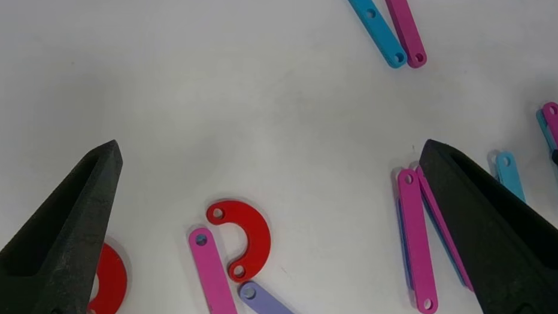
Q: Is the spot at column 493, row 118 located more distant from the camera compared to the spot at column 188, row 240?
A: Yes
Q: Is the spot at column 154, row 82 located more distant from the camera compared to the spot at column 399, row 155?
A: No
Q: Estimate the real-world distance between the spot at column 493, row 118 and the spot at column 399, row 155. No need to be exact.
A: Estimated: 12 centimetres.
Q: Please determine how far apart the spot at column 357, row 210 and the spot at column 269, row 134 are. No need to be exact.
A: The distance is about 11 centimetres.
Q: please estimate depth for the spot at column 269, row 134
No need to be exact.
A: Somewhere near 35 centimetres.
